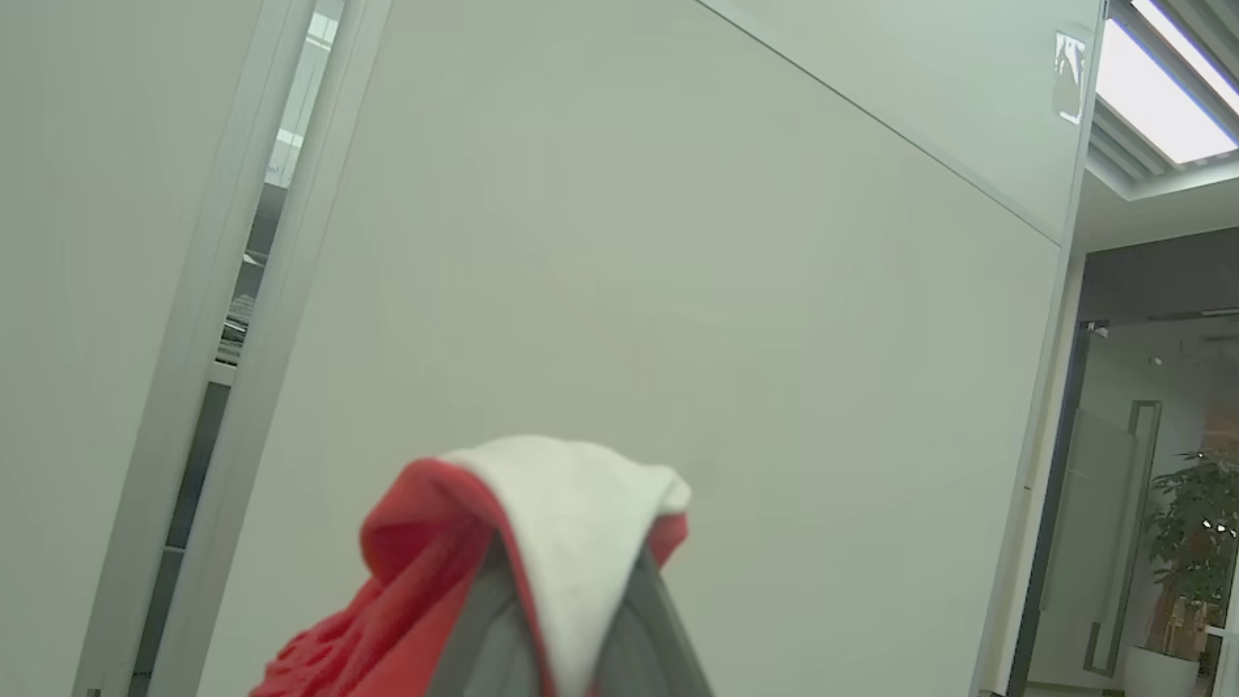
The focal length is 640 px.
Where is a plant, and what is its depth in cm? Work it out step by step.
Position in the image: (1195, 519)
Endpoints: (1178, 657), (1203, 452)
Apparent span = sqrt((1203 - 1178)^2 + (657 - 452)^2) = 207 px
Physical span ≈ 119.1 cm
Depth = focal length * physical span / apparent span = 640 * 119.1 / 207 = 368.2 cm
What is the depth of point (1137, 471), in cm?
365.9
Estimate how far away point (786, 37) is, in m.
0.684
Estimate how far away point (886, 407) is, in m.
0.763
